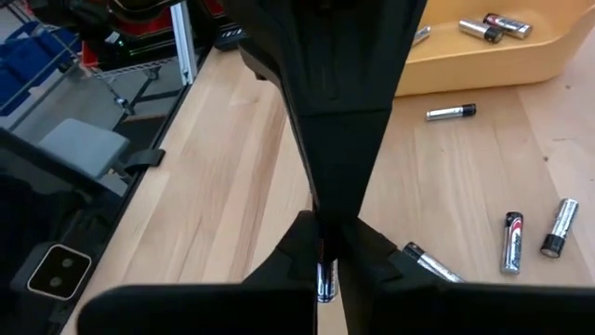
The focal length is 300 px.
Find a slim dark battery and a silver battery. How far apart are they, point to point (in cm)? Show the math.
Slim dark battery: pixel (513, 222), depth ≈ 20.5 cm
Silver battery: pixel (517, 29), depth ≈ 30.1 cm
Gap across the image ≈ 19.3 cm
Depth gap = 30.1 - 20.5 = 9.6 cm
Distance = sqrt(gap across the image^2 + depth gap^2) = sqrt(19.3^2 + 9.6^2) = 21.6 cm
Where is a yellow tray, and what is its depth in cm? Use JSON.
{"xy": [456, 61], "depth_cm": 26.0}
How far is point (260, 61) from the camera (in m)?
0.118
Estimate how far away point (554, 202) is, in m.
0.211
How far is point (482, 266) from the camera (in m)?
0.202
